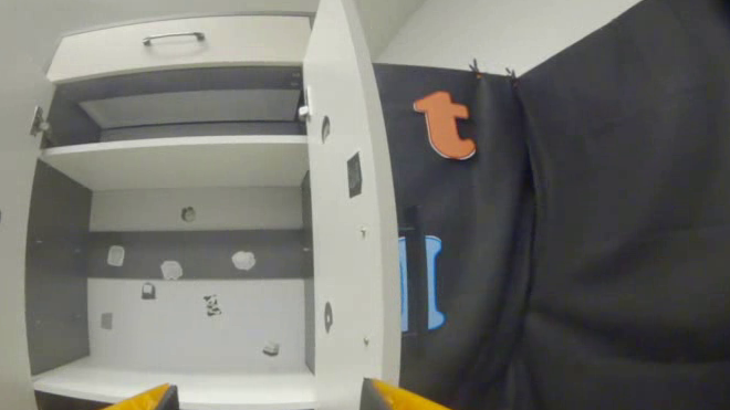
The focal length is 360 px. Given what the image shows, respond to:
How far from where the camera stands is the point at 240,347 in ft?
2.20

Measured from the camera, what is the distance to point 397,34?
2413 mm

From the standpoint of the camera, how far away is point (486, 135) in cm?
119.4

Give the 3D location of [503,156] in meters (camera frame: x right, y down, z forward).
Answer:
(0.496, -0.197, 1.176)

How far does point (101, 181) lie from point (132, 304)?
325 millimetres

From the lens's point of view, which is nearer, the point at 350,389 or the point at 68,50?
the point at 350,389

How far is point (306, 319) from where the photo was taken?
2.248ft

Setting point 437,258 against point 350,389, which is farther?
point 437,258

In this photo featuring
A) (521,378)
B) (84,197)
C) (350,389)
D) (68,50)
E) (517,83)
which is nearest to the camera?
(350,389)

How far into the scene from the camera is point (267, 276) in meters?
0.74

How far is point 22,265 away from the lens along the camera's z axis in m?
0.34

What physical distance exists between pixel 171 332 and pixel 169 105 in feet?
1.89

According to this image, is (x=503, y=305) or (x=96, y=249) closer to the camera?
(x=96, y=249)

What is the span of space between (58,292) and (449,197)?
1094mm

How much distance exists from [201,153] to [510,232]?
95.0 centimetres

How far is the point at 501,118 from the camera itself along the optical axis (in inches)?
47.96

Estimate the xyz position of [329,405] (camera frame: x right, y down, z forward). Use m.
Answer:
(-0.028, 0.269, 0.361)

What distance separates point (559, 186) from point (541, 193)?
0.277ft

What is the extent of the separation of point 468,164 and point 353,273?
0.96m

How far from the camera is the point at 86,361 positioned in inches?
19.66

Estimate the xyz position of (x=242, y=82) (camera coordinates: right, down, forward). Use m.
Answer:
(-0.225, -0.283, 0.637)

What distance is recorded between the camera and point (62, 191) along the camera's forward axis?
1.689 feet

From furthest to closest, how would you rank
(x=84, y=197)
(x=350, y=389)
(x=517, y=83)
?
1. (x=517, y=83)
2. (x=84, y=197)
3. (x=350, y=389)
